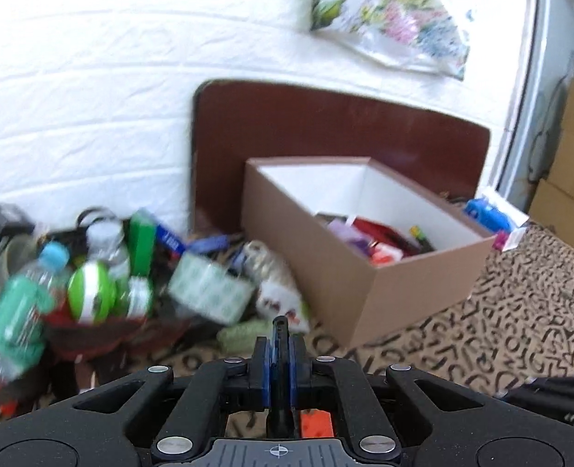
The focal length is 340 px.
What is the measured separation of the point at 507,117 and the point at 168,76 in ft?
3.606

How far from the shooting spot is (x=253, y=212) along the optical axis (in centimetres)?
52.6

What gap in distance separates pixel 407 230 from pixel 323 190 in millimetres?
167

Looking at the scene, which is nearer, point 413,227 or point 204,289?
point 204,289

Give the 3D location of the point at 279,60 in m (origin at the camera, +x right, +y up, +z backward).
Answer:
(-0.009, 0.271, -0.493)

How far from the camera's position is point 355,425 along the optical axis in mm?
64

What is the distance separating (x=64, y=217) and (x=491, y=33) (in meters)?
1.109

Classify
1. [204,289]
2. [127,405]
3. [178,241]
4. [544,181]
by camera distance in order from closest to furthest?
[127,405] → [204,289] → [178,241] → [544,181]

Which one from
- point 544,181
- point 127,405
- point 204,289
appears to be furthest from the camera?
point 544,181

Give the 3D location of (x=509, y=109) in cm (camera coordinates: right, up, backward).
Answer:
(77.0, 44.4, -96.6)

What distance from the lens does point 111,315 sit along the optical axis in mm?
290

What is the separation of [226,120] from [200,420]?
46.8cm

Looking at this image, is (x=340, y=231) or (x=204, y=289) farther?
(x=340, y=231)

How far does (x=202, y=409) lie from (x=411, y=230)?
0.517 metres

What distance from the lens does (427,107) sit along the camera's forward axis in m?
0.726

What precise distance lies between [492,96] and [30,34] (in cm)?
112.9

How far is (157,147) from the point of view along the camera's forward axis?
0.455 m

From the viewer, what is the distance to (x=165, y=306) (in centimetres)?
32.8

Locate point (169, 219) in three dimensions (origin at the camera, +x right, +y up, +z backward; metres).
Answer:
(-0.182, 0.024, -0.517)

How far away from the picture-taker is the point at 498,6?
713mm

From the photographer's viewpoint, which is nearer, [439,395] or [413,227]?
[439,395]

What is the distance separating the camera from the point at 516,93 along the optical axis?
93.9 centimetres

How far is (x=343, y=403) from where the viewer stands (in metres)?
0.074
